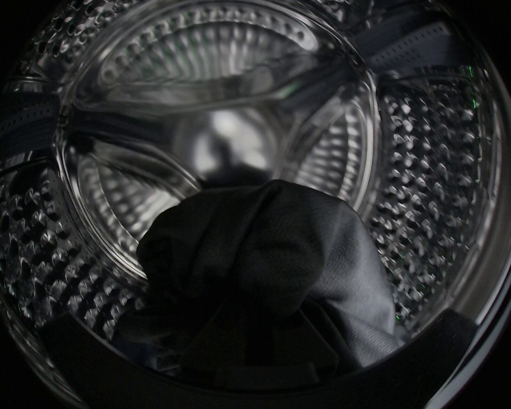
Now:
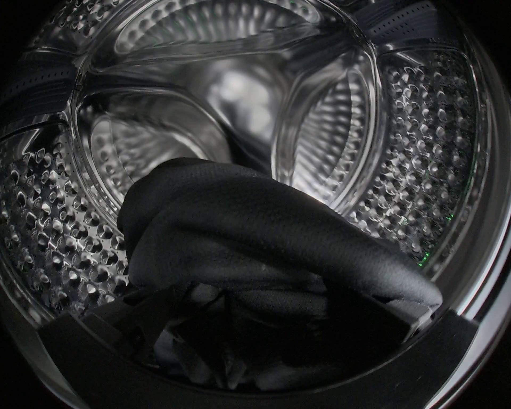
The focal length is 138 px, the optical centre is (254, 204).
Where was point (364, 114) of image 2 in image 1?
[362, 151]
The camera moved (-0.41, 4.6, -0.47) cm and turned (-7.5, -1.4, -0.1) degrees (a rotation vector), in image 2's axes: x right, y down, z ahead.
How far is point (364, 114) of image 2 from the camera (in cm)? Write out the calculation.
In image 1: (362, 151)
Lens distortion: too large to triangulate
Estimated depth ≈ 18.8 cm
